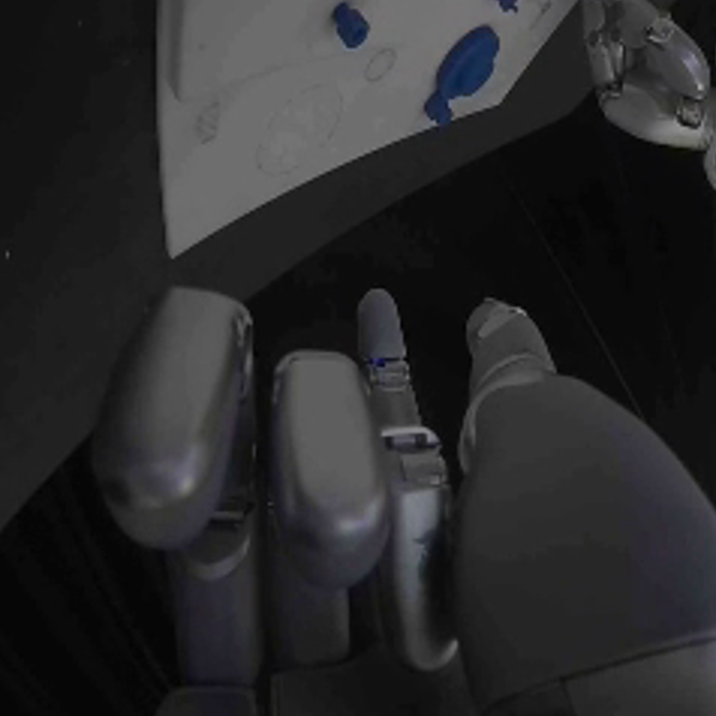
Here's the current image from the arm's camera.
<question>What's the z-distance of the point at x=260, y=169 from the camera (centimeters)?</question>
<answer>It's 25.3 cm away.</answer>
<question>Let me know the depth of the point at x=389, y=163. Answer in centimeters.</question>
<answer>Somewhere near 39.0 cm.</answer>
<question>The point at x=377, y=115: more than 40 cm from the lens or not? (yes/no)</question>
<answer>No</answer>
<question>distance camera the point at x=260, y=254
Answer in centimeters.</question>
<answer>Around 35.4 cm.</answer>
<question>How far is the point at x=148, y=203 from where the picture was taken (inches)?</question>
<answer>I'd say 8.4 in.</answer>
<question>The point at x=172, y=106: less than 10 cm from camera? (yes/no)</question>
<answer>No</answer>
